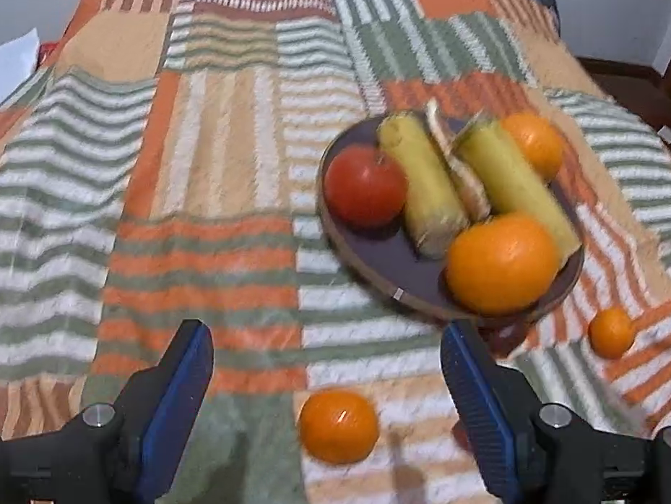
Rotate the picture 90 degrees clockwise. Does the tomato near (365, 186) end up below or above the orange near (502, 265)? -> Above.
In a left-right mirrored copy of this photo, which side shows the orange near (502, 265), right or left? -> Left.
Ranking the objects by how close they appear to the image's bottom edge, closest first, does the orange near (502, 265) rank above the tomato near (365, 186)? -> Yes.
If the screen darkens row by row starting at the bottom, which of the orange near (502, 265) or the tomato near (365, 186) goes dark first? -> The orange.
